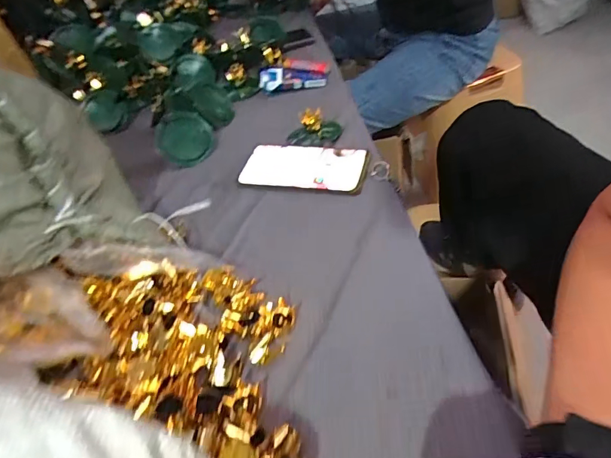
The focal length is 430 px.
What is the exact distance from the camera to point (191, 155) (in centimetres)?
60.2

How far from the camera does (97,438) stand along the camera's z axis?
0.259 metres

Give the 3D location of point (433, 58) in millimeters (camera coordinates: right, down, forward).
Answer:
(309, -410, 971)

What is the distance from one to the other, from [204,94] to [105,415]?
19.80 inches

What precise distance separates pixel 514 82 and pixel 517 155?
767 millimetres

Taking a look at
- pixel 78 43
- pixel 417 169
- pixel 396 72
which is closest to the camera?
pixel 78 43

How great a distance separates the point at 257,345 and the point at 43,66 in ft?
2.041

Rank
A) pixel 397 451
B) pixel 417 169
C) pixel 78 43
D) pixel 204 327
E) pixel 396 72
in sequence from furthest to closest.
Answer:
pixel 417 169, pixel 396 72, pixel 78 43, pixel 204 327, pixel 397 451

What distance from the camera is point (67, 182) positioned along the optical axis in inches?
16.90

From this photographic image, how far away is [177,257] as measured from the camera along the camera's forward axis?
1.426ft

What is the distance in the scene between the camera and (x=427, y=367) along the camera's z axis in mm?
345

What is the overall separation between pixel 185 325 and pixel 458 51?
0.904 metres

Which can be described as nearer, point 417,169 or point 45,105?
point 45,105

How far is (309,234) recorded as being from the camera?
461mm

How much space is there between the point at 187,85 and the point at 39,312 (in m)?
0.476

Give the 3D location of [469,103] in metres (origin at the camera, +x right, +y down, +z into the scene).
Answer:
(0.460, -0.353, 1.131)

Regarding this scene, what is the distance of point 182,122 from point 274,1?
627 mm

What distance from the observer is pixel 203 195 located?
21.87 inches

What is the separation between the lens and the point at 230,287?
1.385 ft

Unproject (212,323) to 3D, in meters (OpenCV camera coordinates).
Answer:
(-0.086, 0.089, 0.421)

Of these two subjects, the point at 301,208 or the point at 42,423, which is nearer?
the point at 42,423

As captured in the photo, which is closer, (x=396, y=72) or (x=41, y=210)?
(x=41, y=210)

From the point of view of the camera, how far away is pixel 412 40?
3.392 feet
